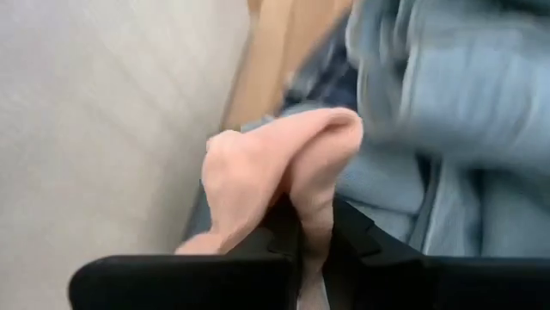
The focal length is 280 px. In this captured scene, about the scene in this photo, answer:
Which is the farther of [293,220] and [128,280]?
[293,220]

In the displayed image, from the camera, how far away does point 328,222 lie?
78 mm

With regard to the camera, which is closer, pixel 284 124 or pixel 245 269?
pixel 245 269

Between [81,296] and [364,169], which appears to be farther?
[364,169]

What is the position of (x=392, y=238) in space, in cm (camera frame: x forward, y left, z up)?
(6.6, -2.8, -1.9)

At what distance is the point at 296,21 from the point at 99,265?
0.351 m

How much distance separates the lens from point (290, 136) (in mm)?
79

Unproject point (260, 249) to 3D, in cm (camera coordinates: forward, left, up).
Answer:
(6.2, 0.4, -2.0)

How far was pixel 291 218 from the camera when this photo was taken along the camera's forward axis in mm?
78

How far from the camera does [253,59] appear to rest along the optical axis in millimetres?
318

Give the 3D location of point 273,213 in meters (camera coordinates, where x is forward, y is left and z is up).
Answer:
(0.084, 0.001, -0.017)

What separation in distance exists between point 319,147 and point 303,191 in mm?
13

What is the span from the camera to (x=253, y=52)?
0.323 metres

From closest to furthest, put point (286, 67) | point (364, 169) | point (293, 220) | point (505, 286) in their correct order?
point (505, 286) → point (293, 220) → point (364, 169) → point (286, 67)

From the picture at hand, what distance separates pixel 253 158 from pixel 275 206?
18 mm

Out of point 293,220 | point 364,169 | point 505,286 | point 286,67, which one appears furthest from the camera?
point 286,67

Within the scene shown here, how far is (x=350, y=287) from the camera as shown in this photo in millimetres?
63

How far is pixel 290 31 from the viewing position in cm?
32.8

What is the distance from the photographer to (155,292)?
0.117 feet

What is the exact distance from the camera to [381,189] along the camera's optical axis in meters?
0.150

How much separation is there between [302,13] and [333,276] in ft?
1.103

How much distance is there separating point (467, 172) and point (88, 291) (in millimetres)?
168

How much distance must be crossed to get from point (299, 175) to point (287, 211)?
0.012m
